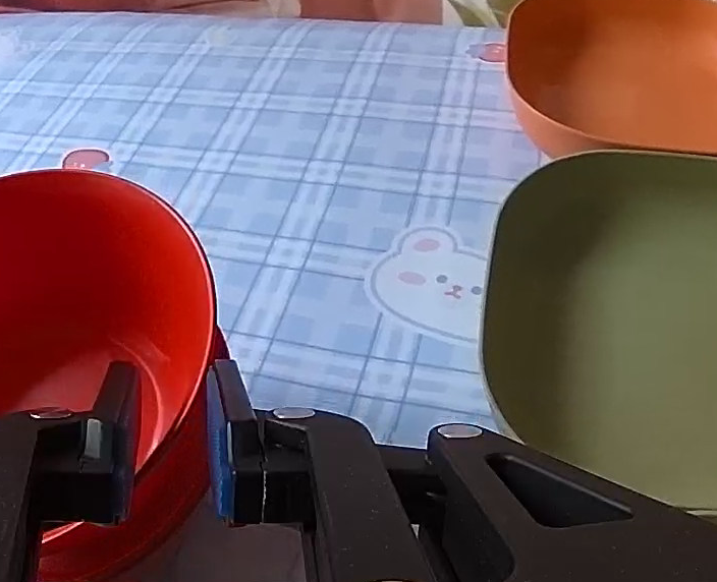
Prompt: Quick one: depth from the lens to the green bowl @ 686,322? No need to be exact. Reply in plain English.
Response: The green bowl @ 686,322 sits about 267 mm away.

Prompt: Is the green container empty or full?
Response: Empty

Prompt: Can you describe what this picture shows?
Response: A black gripper is at the rim of a red container on a blue and white checked tablecloth, with a green bowl and an orange bowl to the right.

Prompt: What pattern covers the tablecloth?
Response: A plaid check pattern

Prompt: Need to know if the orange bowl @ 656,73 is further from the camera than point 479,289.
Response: Yes

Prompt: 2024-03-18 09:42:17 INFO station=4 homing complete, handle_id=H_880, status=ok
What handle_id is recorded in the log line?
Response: H_880

